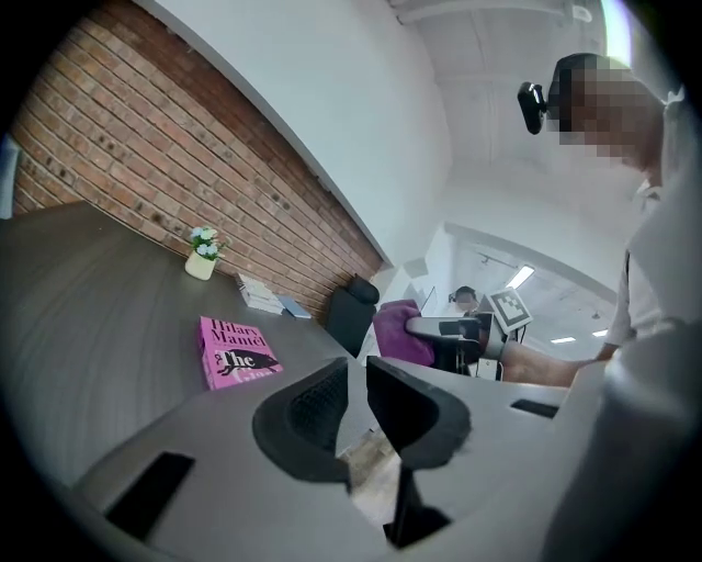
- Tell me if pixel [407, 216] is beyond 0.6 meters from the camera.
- Yes.
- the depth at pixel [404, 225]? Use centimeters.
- Its depth is about 138 centimeters.
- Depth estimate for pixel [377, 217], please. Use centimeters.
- Pixel [377, 217] sits about 110 centimeters away.
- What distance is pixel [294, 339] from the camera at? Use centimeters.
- Somewhere near 56 centimeters.
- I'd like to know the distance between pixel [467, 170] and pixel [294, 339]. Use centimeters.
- About 244 centimeters apart.
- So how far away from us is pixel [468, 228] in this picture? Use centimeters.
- 140 centimeters or so.
